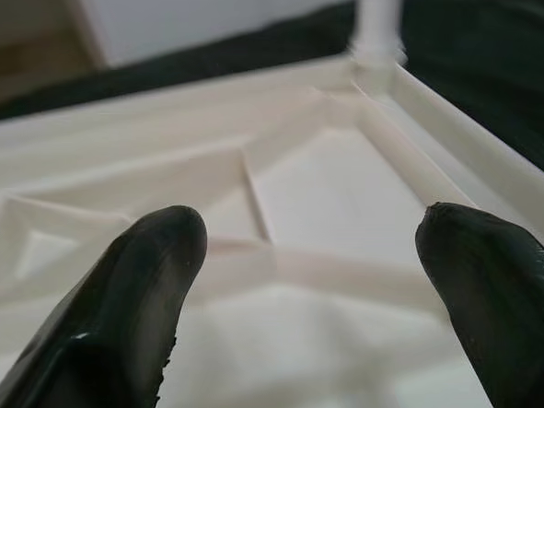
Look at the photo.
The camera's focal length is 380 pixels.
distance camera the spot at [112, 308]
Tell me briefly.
2.4 inches.
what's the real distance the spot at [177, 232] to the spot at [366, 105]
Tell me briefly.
It's about 10.3 inches.
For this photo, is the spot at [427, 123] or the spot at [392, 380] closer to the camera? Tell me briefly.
Looks like the spot at [392, 380].
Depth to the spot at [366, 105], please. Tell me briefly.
The spot at [366, 105] sits about 12.2 inches away.
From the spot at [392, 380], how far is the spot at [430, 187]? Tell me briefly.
It's about 4.7 inches.
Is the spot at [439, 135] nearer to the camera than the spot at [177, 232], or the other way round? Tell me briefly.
Closer: the spot at [177, 232]
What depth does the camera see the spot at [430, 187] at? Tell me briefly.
The spot at [430, 187] sits about 8.6 inches away.
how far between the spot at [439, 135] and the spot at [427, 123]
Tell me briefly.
I'd say 0.6 inches.
